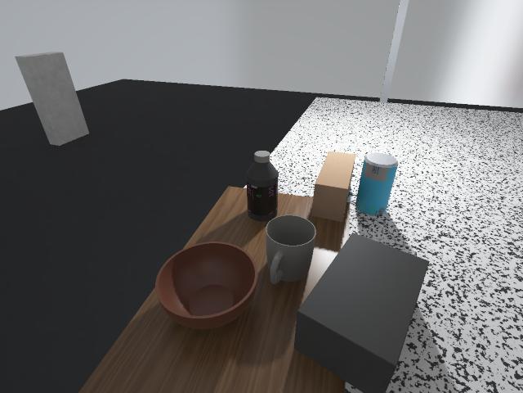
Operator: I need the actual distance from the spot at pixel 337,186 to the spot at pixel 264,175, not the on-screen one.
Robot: 14.6 centimetres
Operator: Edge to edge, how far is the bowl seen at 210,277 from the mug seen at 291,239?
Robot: 1.9 centimetres
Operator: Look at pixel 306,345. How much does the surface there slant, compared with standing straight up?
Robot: 0 deg
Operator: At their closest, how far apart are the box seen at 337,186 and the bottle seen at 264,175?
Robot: 7.3 centimetres
